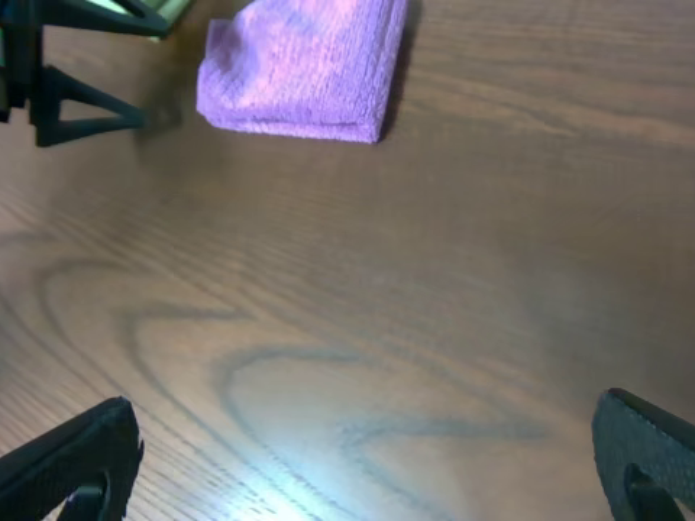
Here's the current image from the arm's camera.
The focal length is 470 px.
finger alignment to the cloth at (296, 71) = 0.045 meters left, 0.053 meters up
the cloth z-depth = 0.342 meters
